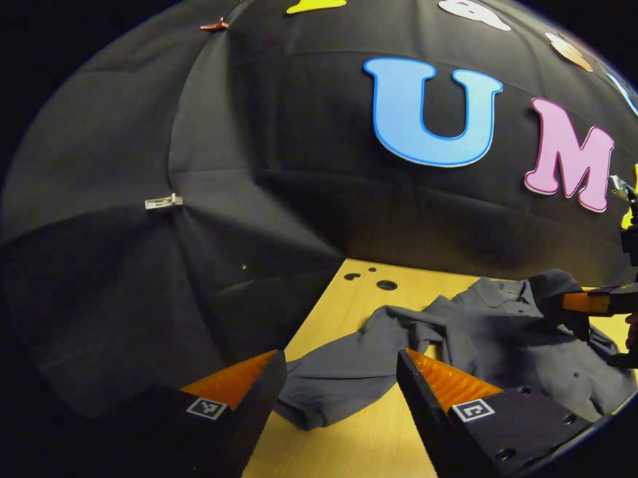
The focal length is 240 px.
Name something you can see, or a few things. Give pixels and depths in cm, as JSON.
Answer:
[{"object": "garment", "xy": [498, 339], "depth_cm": 32.2}]

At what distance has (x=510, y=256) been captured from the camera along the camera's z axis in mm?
505

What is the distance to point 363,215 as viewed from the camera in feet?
2.00

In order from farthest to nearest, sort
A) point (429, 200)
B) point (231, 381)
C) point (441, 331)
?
point (429, 200)
point (441, 331)
point (231, 381)

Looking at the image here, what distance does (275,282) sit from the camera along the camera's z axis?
673mm

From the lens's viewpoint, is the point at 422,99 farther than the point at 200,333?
No

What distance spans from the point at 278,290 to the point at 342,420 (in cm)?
50.0

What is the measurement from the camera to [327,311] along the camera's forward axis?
45.9 cm

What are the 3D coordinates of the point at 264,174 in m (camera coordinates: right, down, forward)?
(-0.150, -0.199, 0.600)

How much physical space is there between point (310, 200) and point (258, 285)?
0.31 meters

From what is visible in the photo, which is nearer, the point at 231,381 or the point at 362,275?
the point at 231,381

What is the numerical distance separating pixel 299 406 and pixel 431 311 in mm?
348

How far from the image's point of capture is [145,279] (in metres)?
0.42

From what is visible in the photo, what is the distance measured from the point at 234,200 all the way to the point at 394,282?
1.611ft

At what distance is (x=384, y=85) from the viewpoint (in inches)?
16.22

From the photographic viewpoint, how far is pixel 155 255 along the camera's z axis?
452mm

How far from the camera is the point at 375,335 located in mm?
374

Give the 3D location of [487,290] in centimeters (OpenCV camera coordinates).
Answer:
(45.1, 15.5, 49.9)
